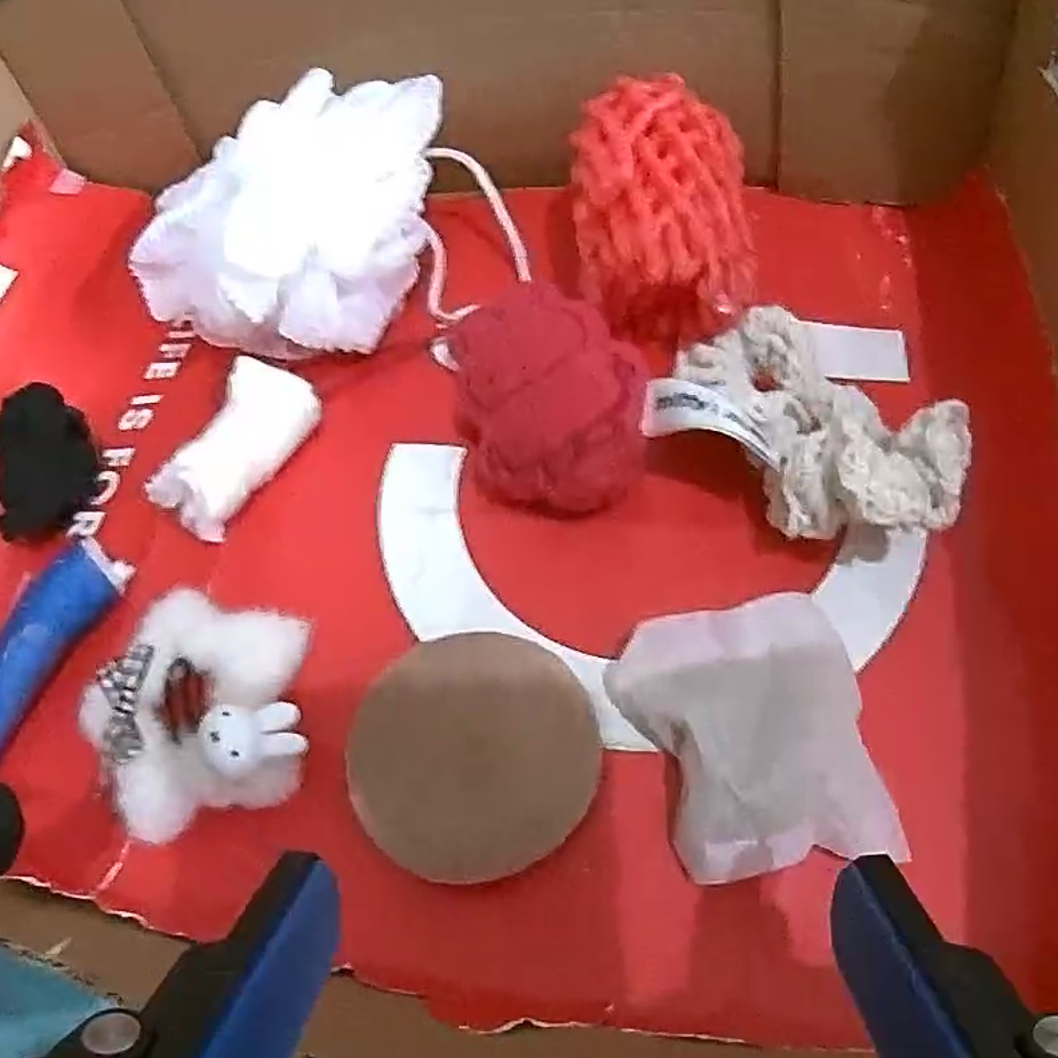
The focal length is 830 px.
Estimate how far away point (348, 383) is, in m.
0.226
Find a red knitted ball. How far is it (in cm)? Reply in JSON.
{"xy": [549, 403], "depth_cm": 17.9}
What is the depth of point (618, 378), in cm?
17.8
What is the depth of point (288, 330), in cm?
20.4
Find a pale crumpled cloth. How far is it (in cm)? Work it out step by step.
Location: (755, 737)
Opposite edges: (711, 611), (786, 867)
Apparent span = √((786 - 711)² + (867 - 611)²) = 267 px
Actual span ≈ 5.4 cm
Distance from the camera = focal length · actual span / apparent span = 830 · 5.4 / 267 = 16.8 cm
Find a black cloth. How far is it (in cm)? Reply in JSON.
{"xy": [42, 463], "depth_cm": 20.6}
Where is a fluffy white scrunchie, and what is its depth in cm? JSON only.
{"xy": [202, 723], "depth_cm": 16.4}
